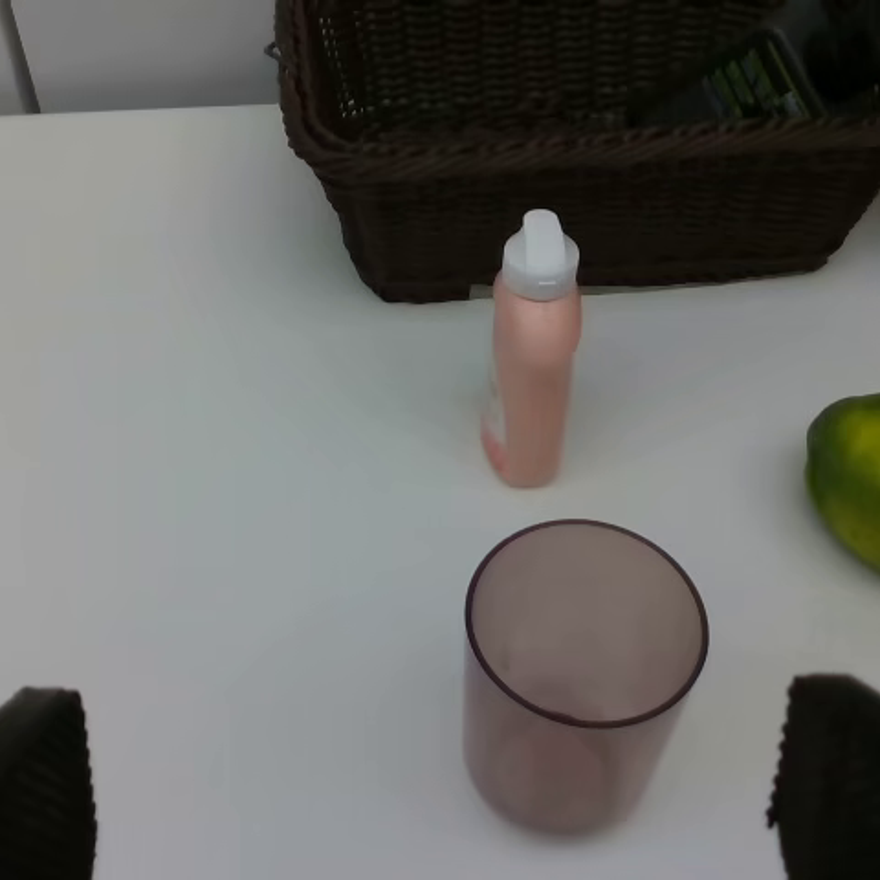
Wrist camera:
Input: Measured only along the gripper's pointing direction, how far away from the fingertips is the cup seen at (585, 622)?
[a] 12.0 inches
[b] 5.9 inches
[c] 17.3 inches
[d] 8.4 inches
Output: d
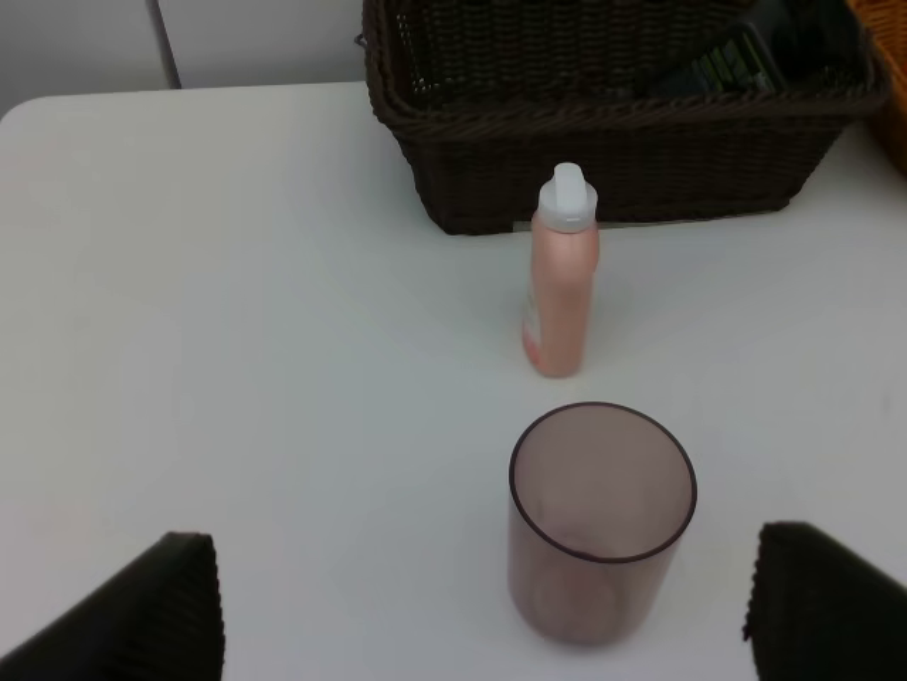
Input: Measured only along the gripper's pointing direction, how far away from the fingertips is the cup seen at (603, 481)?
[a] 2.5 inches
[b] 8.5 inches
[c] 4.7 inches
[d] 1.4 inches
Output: b
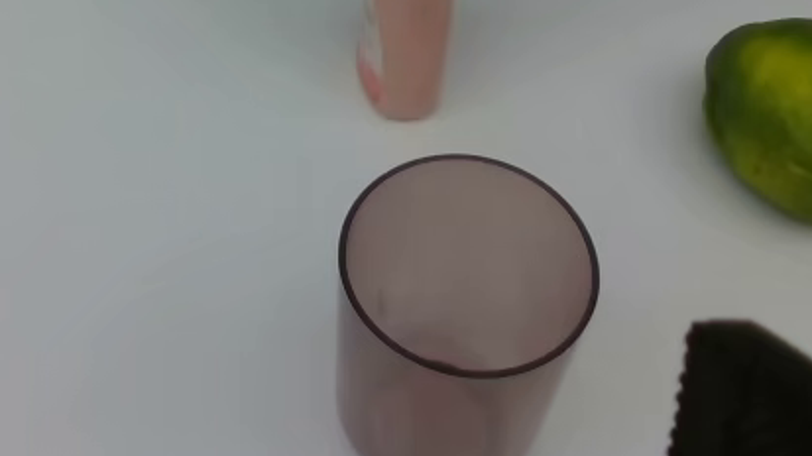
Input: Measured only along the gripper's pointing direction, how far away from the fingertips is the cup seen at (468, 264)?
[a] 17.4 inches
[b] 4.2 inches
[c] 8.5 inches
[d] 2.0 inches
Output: c
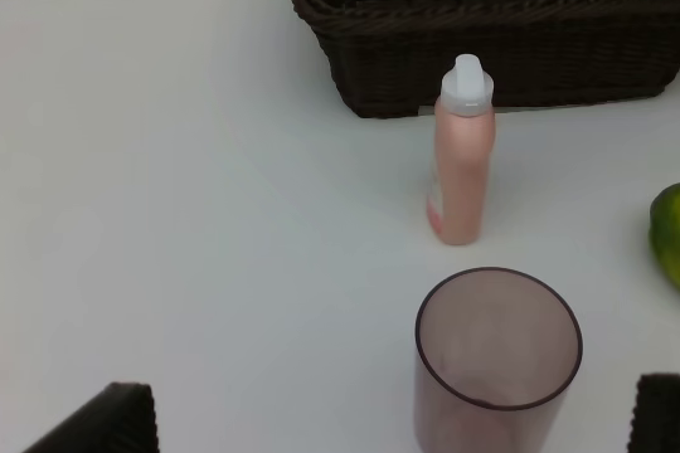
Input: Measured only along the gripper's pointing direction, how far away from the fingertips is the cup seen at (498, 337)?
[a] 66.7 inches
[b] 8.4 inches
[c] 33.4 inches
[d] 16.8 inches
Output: b
